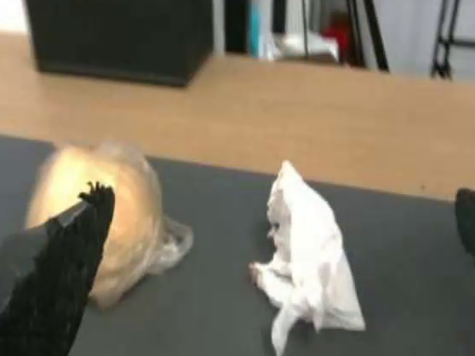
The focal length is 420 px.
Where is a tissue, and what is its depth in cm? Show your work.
Location: (308, 261)
Opposite edges: (249, 271), (343, 243)
Size in the image = √((343 - 249)² + (271 - 243)²) = 98 px
Physical size ≈ 5.8 cm
Distance = focal length × physical size / size in the image = 420 × 5.8 / 98 = 24.9 cm
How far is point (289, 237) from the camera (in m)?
0.25
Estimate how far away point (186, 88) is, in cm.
49.8
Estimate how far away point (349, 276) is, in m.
0.25
